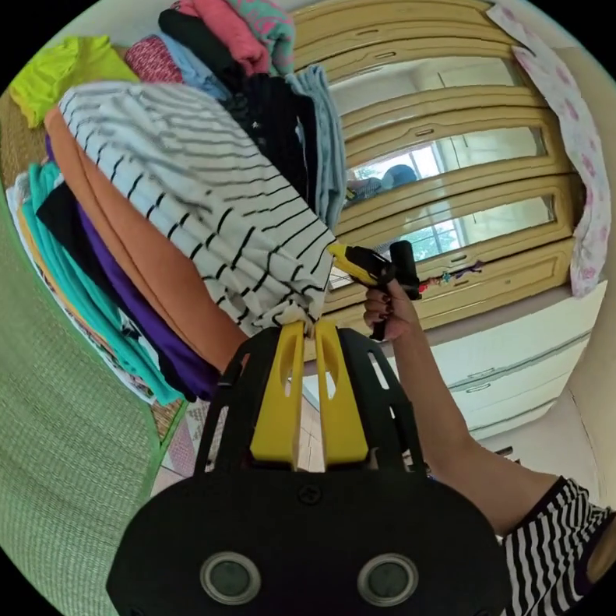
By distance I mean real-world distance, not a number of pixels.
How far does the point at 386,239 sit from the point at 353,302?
1.064 ft

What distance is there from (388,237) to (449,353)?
2.620 feet

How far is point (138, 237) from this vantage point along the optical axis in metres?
0.115

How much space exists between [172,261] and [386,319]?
0.299m

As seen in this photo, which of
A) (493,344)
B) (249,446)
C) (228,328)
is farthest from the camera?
(493,344)

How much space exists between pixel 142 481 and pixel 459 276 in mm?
1161

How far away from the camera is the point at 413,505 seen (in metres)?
0.037

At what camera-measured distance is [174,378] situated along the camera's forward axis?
0.164m

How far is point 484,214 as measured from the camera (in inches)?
27.93

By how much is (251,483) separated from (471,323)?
1344 millimetres

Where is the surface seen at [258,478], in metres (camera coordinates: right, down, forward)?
(-0.013, 0.044, 0.046)

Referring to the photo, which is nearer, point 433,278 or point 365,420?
point 365,420

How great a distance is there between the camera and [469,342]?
1.033 meters

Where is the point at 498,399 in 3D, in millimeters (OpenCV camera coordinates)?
(1581, 713, 1290)

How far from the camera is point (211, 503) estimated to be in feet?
0.125

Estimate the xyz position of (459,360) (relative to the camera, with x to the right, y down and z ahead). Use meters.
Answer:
(0.937, 0.306, 1.138)

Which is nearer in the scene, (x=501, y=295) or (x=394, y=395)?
(x=394, y=395)

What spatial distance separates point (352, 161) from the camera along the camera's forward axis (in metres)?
0.676

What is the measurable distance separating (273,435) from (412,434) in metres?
0.048

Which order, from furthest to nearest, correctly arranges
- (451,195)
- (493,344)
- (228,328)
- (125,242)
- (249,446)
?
(493,344)
(451,195)
(228,328)
(125,242)
(249,446)

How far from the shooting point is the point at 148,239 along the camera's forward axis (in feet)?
0.390

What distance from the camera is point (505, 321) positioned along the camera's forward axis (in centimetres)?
90.2
